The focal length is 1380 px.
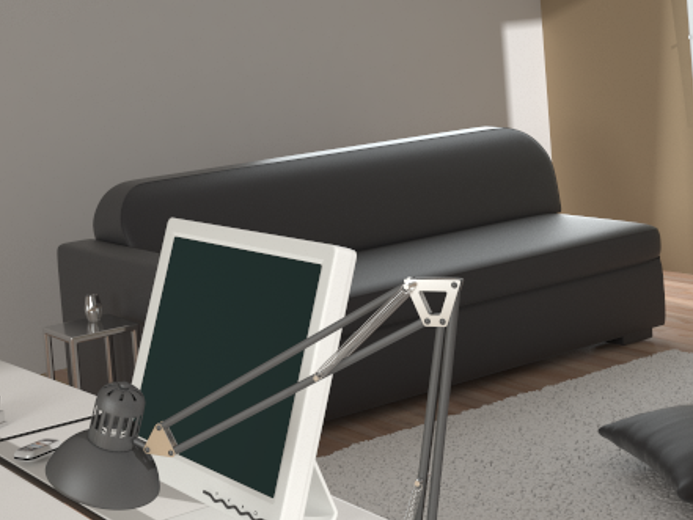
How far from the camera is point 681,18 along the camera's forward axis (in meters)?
6.58

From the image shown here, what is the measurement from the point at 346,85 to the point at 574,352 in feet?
5.98

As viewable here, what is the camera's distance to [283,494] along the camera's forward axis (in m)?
1.84

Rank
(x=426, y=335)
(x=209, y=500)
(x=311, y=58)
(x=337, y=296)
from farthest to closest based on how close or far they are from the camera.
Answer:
(x=311, y=58) > (x=426, y=335) > (x=209, y=500) > (x=337, y=296)

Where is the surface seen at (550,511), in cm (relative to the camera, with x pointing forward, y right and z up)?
(389, 55, -67)

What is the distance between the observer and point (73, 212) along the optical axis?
587 cm

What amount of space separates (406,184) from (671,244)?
6.09 feet

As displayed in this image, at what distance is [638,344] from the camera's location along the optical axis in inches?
222

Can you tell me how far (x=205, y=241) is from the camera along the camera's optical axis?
6.94 ft

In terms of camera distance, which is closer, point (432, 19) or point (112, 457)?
point (112, 457)

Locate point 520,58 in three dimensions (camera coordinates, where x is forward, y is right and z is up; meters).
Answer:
(7.27, 0.92, 1.06)

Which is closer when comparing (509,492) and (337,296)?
(337,296)

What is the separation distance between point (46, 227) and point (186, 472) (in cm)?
393

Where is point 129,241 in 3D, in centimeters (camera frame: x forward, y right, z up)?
(494, -77, 7)

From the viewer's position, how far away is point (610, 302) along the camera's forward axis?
5489mm

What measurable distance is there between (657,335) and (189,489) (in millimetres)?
4020

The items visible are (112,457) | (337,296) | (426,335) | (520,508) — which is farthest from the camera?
(426,335)

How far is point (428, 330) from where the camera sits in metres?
4.97

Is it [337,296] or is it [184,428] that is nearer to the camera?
[337,296]

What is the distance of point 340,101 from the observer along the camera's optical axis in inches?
261

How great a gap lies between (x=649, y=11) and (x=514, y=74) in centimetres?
83

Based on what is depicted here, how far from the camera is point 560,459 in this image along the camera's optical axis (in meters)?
4.28

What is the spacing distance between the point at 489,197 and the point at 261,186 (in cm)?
107
